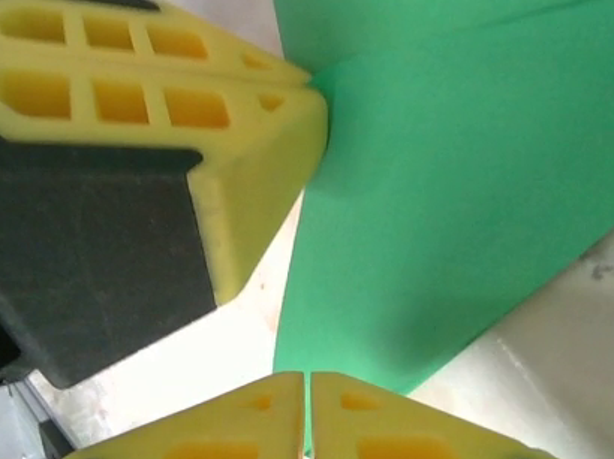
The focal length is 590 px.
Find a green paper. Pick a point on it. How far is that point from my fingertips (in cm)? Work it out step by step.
Where the fingertips would meet: pixel (310, 398), depth ~ 9.3 cm
Green paper: pixel (490, 148), depth ~ 8.6 cm
Ahead = object depth - fingertip depth = 8.6 - 9.3 = -0.7 cm
Right of the fingertips ~ 2.6 cm
Down from the fingertips ~ -3.9 cm
Total distance = sqrt(ahead**2 + right**2 + down**2) = sqrt((-0.7)**2 + 2.6**2 + (-3.9)**2) = 4.7 cm
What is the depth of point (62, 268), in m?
0.078
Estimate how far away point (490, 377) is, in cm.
9.4
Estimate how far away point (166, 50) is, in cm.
10.0
